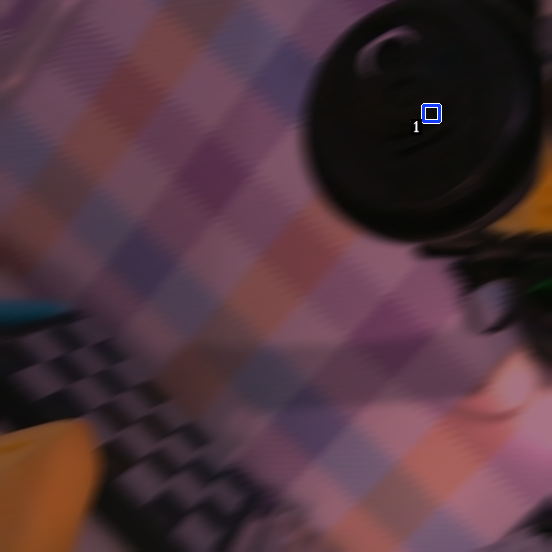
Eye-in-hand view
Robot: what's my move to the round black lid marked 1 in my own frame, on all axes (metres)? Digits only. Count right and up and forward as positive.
+0.027, +0.046, +0.089
